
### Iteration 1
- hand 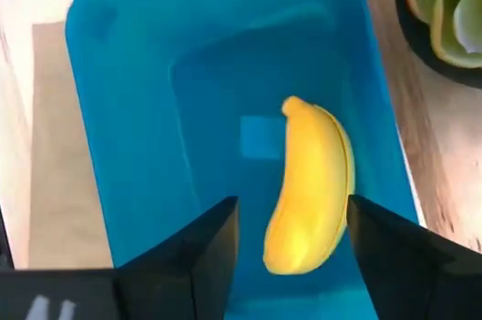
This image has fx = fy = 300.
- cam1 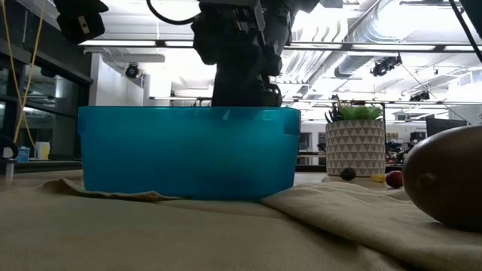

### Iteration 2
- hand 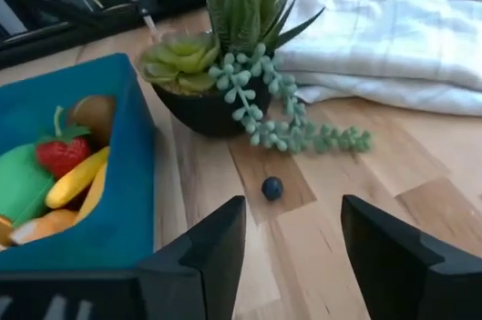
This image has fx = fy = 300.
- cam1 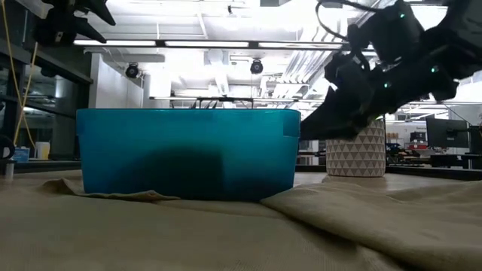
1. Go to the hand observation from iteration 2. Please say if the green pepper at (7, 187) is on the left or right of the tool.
Left
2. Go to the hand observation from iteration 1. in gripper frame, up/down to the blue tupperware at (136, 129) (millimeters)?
Up by 15 mm
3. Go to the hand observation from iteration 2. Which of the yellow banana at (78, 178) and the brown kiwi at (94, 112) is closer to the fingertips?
The yellow banana
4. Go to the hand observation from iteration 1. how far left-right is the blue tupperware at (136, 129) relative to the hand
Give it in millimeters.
Left by 82 mm
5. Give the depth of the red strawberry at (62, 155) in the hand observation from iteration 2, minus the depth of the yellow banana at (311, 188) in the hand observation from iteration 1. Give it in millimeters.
60 mm
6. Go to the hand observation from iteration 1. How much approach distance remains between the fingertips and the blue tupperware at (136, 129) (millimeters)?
57 mm
